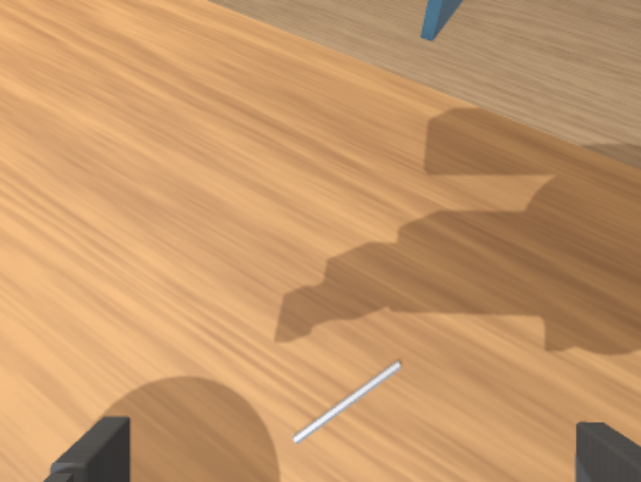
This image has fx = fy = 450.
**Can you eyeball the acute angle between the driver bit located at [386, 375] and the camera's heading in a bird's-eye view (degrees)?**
57

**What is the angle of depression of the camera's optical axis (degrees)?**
62

